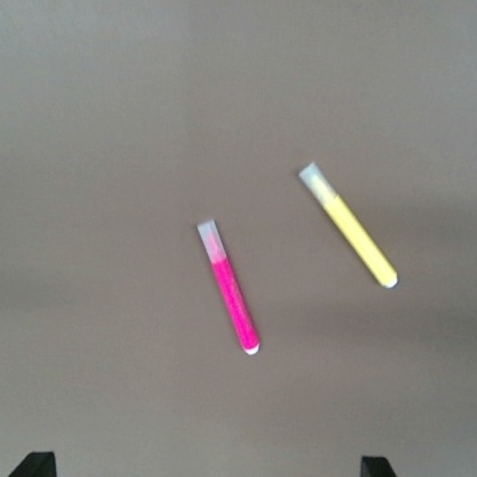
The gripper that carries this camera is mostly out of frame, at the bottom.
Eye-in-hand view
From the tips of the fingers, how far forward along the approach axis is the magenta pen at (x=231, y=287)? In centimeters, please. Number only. 31.1
